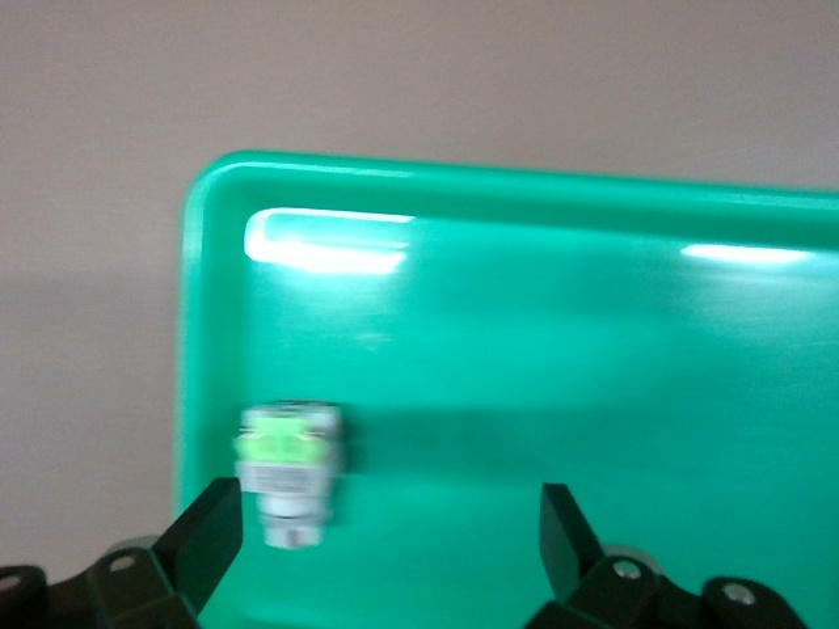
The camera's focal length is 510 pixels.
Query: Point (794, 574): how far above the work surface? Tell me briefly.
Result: Point (794, 574) is 0.0cm above the work surface.
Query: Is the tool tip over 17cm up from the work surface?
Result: No
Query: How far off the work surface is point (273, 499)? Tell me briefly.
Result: Measured up from the work surface, point (273, 499) is at 2.7cm.
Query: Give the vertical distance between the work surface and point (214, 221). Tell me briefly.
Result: Relative to the work surface, the height of point (214, 221) is 2.0cm.
